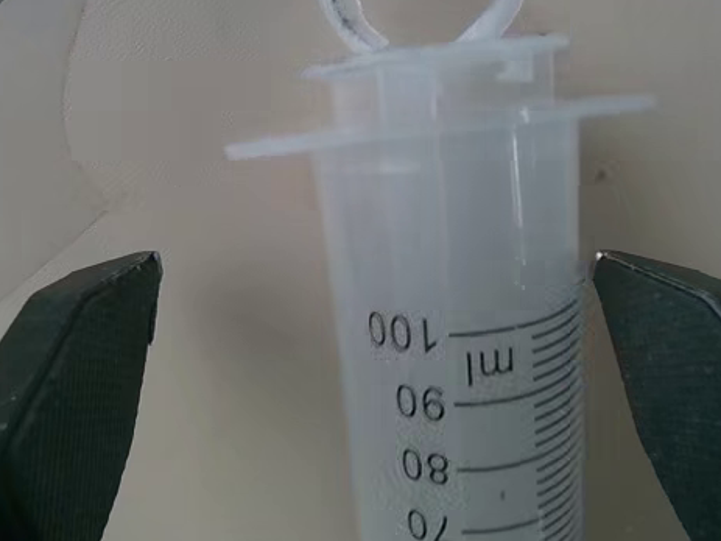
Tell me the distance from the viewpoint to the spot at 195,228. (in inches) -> 4.3 in
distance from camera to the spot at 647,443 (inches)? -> 3.4 in
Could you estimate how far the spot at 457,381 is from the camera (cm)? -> 8.2 cm
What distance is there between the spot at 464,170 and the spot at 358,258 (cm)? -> 1.8 cm
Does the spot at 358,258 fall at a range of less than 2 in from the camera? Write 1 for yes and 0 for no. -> 0
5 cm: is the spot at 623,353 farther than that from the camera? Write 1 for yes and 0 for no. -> 1
